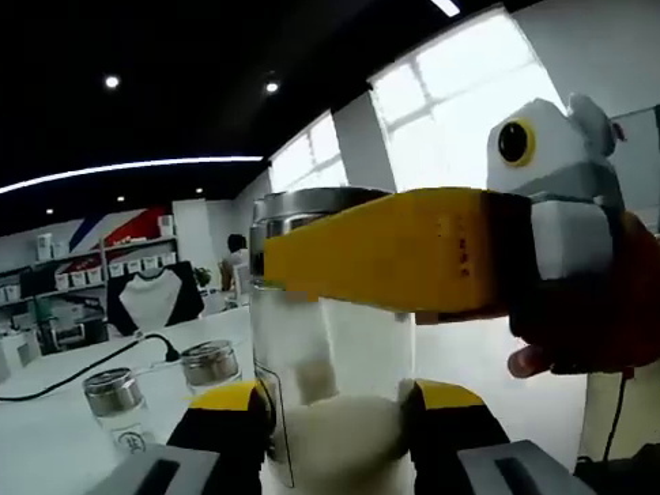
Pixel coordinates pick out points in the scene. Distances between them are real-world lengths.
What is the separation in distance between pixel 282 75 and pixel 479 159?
2.177 meters

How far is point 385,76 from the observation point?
256.4 cm

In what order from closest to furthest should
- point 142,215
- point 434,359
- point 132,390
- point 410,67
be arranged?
point 132,390
point 434,359
point 410,67
point 142,215

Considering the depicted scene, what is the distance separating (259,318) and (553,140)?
14.5 centimetres

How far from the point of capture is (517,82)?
1593 millimetres

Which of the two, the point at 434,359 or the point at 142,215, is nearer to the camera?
the point at 434,359

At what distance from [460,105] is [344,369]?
8.445 ft

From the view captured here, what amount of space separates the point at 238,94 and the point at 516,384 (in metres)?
3.477

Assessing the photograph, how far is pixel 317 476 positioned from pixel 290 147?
14.127 ft

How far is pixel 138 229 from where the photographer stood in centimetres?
429.8

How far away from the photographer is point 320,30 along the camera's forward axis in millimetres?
2066

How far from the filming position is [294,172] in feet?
13.263

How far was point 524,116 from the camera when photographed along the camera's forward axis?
0.108m

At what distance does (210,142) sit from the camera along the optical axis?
3.733 m

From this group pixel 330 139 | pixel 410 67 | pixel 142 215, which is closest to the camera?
pixel 410 67

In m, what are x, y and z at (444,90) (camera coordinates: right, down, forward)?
(0.997, -1.405, 2.116)

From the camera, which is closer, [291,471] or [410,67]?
[291,471]

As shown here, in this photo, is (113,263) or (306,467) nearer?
(306,467)

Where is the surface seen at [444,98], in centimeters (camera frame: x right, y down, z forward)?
(99.4, -132.6, 213.6)

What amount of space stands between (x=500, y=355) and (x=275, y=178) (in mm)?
4505

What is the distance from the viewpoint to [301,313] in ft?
0.259

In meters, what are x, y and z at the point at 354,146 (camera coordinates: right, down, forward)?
(0.263, -1.116, 3.004)

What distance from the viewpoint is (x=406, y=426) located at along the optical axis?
82mm
